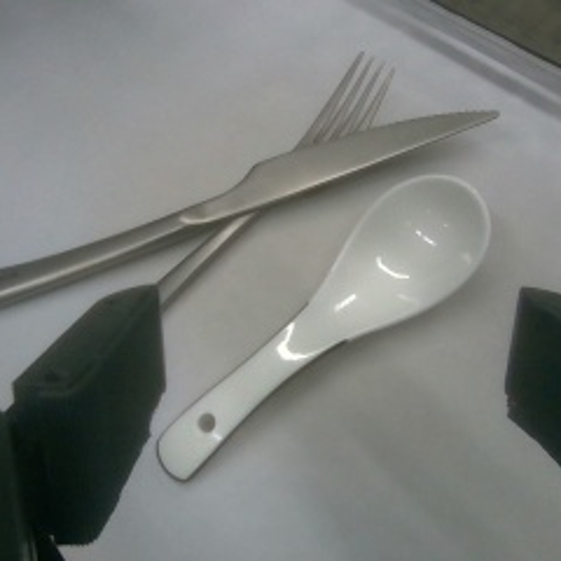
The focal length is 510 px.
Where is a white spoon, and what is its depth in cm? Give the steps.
Pixel: (412, 253)
Endpoints: (184, 478), (471, 190)
Size in pixels = sqrt((471 - 184)**2 + (478 - 190)**2) = 407 px
True size ~ 13.1 cm
Distance from the camera = focal length * true size / size in pixels = 510 * 13.1 / 407 = 16.4 cm
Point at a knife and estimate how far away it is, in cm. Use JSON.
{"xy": [288, 176], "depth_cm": 19.8}
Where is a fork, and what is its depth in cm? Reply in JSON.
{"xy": [347, 115], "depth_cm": 22.1}
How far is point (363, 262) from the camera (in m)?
0.176
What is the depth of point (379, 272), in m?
0.173
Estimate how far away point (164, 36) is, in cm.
25.9
